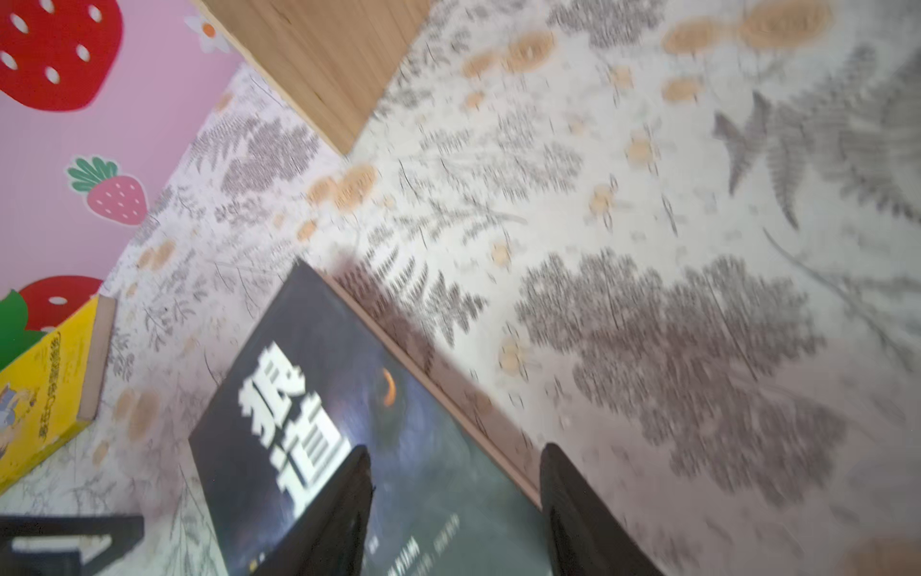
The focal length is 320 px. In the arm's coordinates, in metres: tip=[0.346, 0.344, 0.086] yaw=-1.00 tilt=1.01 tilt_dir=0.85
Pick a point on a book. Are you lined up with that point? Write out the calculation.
Book: at (321, 390)
Spot straight below the gripper: (505, 464)
Offset right in the image ≈ -0.109 m
Offset up in the image ≈ 0.037 m
Image right, in the arm's axes = (cos(yaw), sin(yaw)) = (cos(-1.00), sin(-1.00)) = (0.540, -0.841)
Image up, in the arm's axes = (-sin(yaw), cos(yaw)) = (0.841, 0.540)
Move = offset right * image right + offset up * image up = -0.109 * (0.540, -0.841) + 0.037 * (0.841, 0.540) = (-0.028, 0.112) m
Target = tip + move = (0.346, 0.344) + (-0.028, 0.112) = (0.318, 0.456) m
Length of the move = sqrt((-0.028)^2 + 0.112^2) = 0.115 m
Lined up (within 0.02 m)? 0.115 >= 0.02, so no
